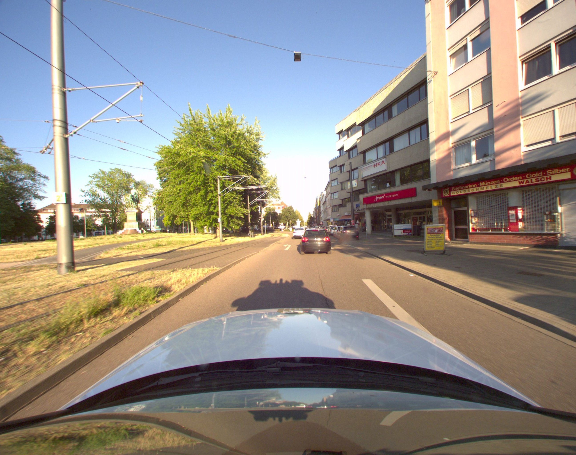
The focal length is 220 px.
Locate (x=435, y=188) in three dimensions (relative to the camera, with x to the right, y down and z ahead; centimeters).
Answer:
(959, -248, 1445)

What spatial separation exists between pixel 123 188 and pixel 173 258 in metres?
80.3

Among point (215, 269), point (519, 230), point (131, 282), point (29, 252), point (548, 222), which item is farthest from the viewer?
point (29, 252)

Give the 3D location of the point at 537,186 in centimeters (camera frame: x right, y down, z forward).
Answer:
(1164, -184, 1021)

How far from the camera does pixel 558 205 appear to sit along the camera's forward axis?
31.3 ft

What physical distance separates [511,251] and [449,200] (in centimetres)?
547

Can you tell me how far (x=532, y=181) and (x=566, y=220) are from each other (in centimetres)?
210

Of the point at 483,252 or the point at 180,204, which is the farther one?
the point at 180,204

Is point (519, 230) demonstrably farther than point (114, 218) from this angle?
No

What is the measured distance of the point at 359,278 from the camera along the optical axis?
6.39 metres

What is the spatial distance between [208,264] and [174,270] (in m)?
1.41

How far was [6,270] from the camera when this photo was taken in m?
10.2

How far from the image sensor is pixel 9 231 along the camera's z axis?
1645 inches

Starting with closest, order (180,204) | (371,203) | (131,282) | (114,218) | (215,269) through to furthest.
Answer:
(131,282)
(215,269)
(180,204)
(371,203)
(114,218)

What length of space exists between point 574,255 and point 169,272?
14.9m

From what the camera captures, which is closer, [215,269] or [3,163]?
[215,269]

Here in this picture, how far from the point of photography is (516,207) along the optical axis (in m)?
10.9

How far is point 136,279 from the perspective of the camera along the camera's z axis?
680 cm

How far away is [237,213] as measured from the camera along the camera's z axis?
25401 millimetres

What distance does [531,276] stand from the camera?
19.0 ft

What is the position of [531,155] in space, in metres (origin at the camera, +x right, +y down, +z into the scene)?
(11.36, -3.33, 10.24)

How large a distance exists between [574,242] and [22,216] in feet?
266

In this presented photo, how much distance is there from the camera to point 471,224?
1252 centimetres
